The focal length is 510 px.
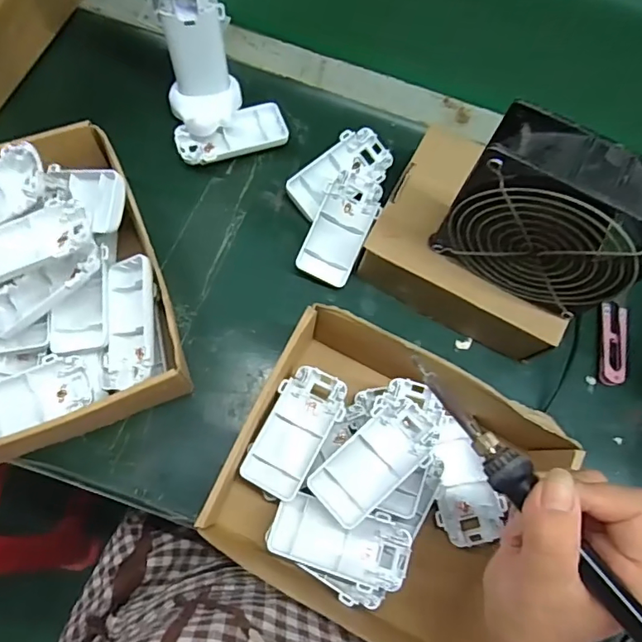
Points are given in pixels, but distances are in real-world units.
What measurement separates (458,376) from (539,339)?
0.272ft

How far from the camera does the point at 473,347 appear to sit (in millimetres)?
438

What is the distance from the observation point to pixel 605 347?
1.462 feet

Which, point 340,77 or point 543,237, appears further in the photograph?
point 340,77

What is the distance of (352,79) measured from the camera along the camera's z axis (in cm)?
50.1

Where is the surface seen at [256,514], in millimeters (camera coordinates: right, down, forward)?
(-49, 144, 367)

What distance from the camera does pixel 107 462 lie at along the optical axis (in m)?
0.379

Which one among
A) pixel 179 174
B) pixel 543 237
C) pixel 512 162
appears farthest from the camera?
pixel 179 174

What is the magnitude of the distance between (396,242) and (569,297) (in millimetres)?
127

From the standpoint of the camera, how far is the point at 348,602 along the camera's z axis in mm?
345

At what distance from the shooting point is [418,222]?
0.404m

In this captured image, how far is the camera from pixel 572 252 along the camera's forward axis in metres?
0.328

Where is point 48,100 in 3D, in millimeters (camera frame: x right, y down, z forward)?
(-256, -205, 477)

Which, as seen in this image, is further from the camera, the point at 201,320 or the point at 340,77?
the point at 340,77

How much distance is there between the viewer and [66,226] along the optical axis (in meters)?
0.365

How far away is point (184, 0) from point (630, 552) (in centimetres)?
44.9

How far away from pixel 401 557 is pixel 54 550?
2.451ft

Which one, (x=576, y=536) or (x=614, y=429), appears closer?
(x=576, y=536)

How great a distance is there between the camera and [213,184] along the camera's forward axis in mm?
453

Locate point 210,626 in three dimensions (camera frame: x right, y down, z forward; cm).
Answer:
(-6.3, 17.4, 27.3)

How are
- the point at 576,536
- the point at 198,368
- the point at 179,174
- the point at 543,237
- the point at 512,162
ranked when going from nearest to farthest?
the point at 576,536 < the point at 512,162 < the point at 543,237 < the point at 198,368 < the point at 179,174

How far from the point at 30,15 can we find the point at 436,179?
14.58 inches

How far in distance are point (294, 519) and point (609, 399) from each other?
11.09 inches
